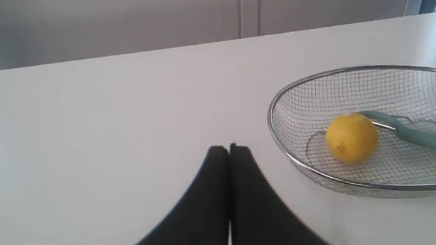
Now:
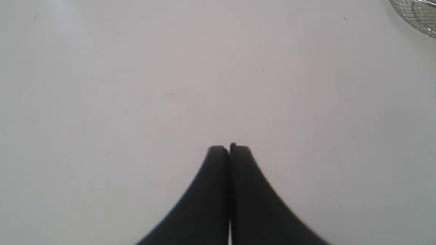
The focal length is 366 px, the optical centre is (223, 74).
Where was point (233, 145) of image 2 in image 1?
on the gripper
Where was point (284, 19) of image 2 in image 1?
hidden
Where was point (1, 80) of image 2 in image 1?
out of view
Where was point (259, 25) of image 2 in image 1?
[178, 187]
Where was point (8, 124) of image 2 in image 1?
out of view
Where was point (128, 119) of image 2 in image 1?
out of view
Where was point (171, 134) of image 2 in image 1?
out of view
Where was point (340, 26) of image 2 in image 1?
hidden
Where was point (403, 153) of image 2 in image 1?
out of view
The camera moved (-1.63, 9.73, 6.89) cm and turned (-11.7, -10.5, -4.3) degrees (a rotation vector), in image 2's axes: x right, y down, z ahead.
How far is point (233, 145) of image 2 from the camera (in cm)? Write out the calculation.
Match in image 1: it moves with the camera, so can't triangulate
Depth by eye ≈ 27.8 cm
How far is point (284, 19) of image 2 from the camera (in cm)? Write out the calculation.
Match in image 1: hidden, so can't triangulate
Depth by eye ≈ 40.9 cm
